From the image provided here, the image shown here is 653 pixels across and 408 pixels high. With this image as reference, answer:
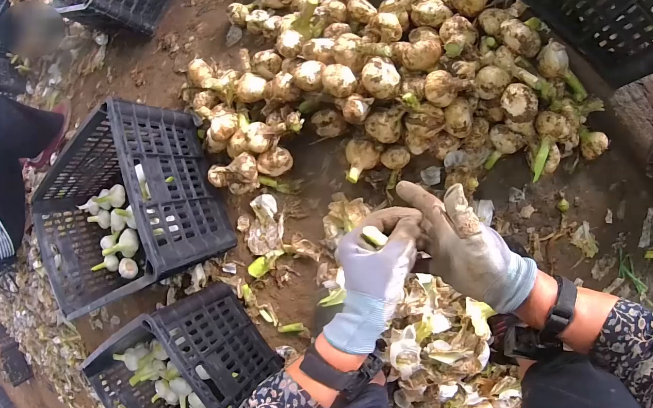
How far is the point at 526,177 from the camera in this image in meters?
0.475

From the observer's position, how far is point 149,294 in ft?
2.297

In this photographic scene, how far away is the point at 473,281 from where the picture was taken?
281 mm

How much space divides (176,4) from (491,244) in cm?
82.2

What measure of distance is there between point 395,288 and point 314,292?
0.307 m

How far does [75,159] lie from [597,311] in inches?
33.00

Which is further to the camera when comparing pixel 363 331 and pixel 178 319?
pixel 178 319

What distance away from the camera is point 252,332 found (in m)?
0.594

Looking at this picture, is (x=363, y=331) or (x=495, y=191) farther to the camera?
(x=495, y=191)

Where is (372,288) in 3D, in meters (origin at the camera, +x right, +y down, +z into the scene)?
(0.042, 0.079, 0.288)

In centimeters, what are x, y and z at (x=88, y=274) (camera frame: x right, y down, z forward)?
(-60.8, 17.9, 63.0)

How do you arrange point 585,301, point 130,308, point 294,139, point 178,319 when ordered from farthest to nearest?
1. point 130,308
2. point 294,139
3. point 178,319
4. point 585,301

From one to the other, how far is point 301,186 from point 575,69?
0.527 metres

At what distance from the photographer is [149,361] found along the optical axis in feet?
2.095

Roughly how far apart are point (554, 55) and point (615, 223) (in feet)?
1.175

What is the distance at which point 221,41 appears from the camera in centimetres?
59.2

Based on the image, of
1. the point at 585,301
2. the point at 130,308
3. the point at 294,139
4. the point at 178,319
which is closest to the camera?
the point at 585,301

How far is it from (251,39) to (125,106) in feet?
0.928

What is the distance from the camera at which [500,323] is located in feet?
1.446

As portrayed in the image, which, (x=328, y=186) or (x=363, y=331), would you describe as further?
(x=328, y=186)

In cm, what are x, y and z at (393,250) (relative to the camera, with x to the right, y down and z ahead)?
(6.2, 4.3, 28.8)

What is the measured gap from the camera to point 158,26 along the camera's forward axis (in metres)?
0.619

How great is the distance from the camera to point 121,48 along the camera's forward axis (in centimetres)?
67.8
